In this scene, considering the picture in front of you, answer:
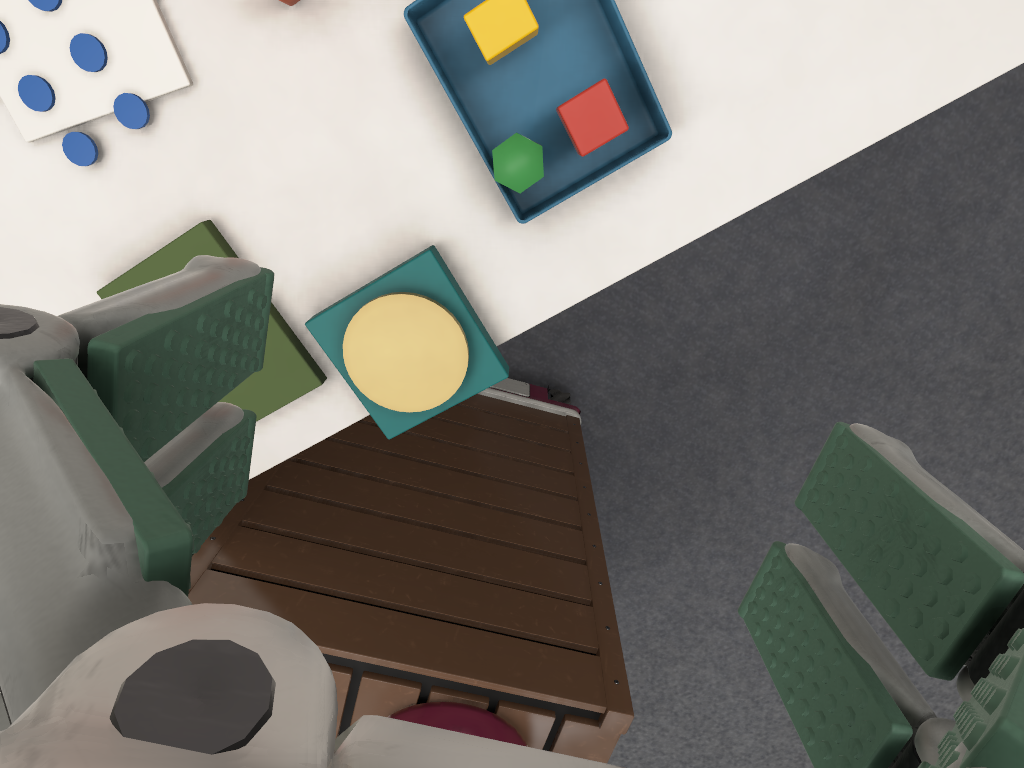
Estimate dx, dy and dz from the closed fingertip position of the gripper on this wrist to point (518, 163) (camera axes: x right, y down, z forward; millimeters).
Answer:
(1, -181, 335)

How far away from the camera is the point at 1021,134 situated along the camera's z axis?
1.196 meters

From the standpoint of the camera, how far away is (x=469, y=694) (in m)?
0.635

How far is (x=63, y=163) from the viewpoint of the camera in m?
0.545

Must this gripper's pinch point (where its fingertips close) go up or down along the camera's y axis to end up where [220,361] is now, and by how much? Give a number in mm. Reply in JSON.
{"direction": "up", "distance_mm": 19}

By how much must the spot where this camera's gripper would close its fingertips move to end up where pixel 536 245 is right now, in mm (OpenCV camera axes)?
(19, -142, 437)

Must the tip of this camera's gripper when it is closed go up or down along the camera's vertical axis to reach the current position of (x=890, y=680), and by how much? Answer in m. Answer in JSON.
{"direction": "down", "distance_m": 0.034}

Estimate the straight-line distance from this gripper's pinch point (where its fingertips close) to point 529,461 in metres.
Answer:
0.938

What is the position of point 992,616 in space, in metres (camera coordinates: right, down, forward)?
(0.066, 0.032, 0.084)

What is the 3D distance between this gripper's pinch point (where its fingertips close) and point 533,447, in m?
0.985

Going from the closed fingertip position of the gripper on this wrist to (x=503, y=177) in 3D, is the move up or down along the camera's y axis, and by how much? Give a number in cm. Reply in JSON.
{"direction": "up", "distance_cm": 17.3}

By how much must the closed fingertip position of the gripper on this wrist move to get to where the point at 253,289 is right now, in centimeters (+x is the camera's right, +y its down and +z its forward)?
(-4.8, -3.2, -2.2)

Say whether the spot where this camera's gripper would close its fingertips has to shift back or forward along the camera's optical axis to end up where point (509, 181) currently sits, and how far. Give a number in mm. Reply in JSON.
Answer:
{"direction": "forward", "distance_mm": 345}

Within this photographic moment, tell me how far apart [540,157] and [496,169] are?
0.035m

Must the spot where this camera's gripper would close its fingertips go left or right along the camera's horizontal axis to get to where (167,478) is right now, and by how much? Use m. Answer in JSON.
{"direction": "left", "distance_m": 0.059}

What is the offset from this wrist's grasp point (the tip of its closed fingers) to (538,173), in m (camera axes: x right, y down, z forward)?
(0.016, -0.176, 0.343)

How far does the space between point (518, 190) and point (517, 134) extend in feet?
0.132

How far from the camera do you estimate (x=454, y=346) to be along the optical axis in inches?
22.05

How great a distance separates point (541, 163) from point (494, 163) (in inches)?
1.42

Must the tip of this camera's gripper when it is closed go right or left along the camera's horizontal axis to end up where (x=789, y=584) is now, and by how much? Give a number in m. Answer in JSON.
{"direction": "right", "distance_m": 0.052}
